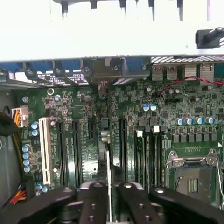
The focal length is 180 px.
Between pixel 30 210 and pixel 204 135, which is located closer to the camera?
pixel 30 210

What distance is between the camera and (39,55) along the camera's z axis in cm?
8.7

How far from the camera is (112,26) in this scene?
0.089 metres

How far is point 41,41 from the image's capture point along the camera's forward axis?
8.7cm

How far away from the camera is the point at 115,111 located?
0.244 meters

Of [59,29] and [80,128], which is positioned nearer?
[59,29]

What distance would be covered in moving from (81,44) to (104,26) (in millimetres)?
14

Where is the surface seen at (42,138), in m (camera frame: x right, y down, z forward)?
(-0.088, 0.033, 0.226)

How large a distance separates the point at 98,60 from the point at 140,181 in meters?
0.186

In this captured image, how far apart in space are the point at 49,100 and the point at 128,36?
0.173m

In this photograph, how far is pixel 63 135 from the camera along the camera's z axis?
0.240 metres

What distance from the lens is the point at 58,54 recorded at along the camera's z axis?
8.8cm

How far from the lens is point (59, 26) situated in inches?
3.42

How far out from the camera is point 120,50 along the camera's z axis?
9.1cm

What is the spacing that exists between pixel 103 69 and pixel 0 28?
68 mm

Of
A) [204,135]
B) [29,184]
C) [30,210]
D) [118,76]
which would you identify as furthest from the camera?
[204,135]

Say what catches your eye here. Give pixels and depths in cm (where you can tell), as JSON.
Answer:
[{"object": "gpu", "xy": [106, 164]}, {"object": "green motherboard", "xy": [133, 116], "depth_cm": 24.7}, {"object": "processor socket", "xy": [192, 175], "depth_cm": 25.8}]

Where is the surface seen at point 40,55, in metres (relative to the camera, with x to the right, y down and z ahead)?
(-0.035, -0.027, 0.087)
